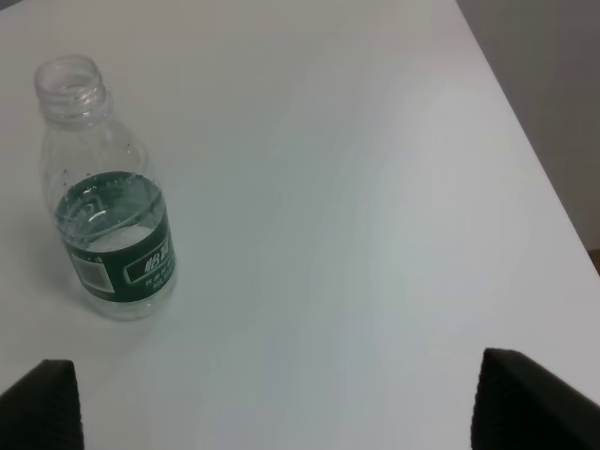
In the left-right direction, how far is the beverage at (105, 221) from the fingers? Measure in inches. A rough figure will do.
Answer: left 3 in
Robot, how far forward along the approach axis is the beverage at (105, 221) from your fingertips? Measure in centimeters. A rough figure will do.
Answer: approximately 21 cm
